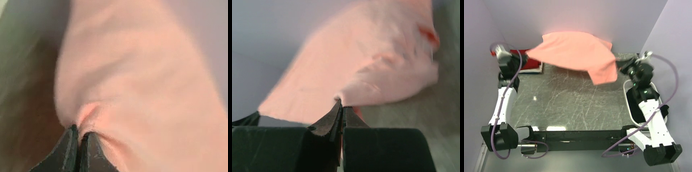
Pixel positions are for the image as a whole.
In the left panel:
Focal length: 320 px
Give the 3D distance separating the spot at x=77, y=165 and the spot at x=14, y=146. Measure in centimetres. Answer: 40.6
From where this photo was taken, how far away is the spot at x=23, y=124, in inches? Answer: 19.8
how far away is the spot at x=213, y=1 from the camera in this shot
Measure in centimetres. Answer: 47.9
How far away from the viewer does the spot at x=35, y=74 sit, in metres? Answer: 0.562
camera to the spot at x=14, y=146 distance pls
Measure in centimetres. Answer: 47.4
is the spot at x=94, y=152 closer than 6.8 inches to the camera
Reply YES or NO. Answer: YES
